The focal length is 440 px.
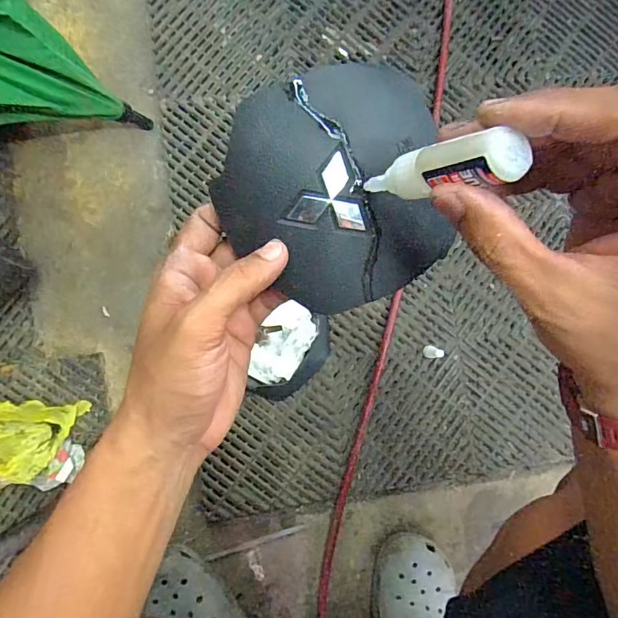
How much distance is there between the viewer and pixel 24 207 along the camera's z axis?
63.2 centimetres

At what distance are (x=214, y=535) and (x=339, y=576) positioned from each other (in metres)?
0.194

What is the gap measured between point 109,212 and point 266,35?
0.357 metres

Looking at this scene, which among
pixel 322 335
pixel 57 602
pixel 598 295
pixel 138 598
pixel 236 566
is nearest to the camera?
pixel 598 295

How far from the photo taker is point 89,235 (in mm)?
650

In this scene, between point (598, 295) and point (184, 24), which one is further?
point (184, 24)

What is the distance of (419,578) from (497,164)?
63.6cm

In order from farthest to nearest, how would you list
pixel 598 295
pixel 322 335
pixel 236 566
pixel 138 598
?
pixel 236 566 → pixel 322 335 → pixel 138 598 → pixel 598 295

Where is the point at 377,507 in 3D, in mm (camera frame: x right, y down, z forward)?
(102, 296, 660)

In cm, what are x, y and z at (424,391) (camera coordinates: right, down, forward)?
(17.5, 12.5, 67.0)

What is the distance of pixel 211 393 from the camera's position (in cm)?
22.7

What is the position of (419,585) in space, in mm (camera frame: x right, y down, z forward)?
(154, 386, 618)

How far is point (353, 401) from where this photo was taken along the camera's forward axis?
2.151ft

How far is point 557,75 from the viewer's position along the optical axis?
28.14 inches

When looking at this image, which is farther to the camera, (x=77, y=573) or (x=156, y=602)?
(x=156, y=602)

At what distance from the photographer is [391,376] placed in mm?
663

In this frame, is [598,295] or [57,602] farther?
[57,602]

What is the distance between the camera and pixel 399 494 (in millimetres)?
664

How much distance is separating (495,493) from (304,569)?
31.3cm

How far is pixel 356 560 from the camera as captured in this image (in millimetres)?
657

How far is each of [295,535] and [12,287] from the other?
1.670 ft

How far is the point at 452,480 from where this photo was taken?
669mm

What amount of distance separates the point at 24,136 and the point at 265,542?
67.4cm
